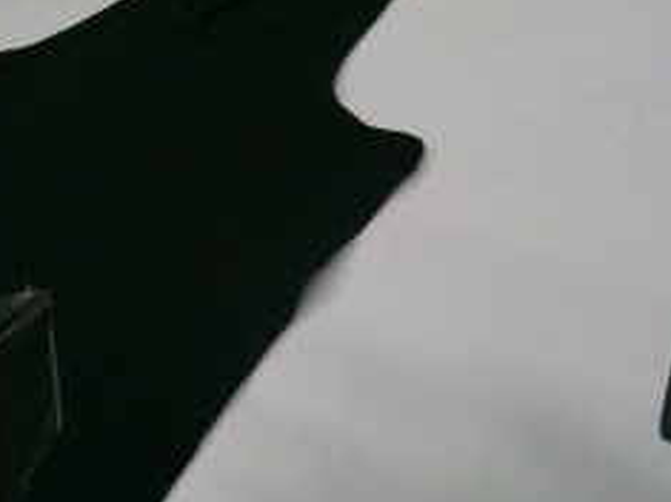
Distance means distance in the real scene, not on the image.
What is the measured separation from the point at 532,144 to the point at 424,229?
0.064 m

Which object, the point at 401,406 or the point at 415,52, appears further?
the point at 415,52

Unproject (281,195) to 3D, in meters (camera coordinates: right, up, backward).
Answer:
(-0.023, 0.023, -0.258)

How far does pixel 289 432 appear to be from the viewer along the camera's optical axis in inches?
7.21

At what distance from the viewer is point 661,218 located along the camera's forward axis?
0.718ft

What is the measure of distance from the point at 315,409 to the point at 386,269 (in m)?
0.060

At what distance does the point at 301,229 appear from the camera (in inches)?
9.50

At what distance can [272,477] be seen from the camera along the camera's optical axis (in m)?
0.174

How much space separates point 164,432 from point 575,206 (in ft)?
0.531

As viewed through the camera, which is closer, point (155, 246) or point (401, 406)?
point (401, 406)

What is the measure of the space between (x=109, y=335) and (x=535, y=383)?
0.465 feet

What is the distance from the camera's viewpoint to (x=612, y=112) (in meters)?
0.265

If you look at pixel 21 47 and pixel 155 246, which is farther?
pixel 21 47

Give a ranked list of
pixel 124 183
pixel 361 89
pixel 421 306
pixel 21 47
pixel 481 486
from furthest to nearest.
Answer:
pixel 21 47, pixel 361 89, pixel 124 183, pixel 421 306, pixel 481 486

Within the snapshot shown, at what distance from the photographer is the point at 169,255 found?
0.242 m

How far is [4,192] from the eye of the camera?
0.294 metres

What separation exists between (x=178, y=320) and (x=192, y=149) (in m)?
0.107

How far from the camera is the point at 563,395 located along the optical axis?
0.584 ft

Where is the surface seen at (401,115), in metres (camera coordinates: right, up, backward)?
(0.030, 0.062, -0.290)

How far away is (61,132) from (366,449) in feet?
0.811

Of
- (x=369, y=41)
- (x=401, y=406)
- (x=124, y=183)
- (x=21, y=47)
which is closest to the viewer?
(x=401, y=406)

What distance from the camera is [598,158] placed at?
0.247 m

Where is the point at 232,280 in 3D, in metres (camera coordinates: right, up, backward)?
(-0.038, -0.011, -0.226)
